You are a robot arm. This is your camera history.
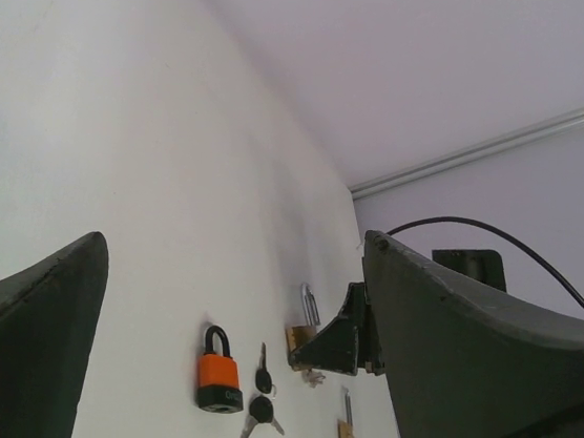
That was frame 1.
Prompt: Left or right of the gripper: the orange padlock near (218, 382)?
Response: left

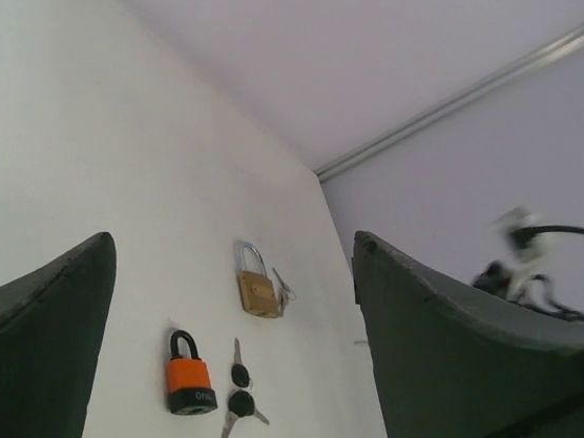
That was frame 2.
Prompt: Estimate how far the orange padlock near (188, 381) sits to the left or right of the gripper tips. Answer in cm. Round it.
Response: 4 centimetres left

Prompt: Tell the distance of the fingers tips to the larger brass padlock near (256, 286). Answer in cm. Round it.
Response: 43 centimetres

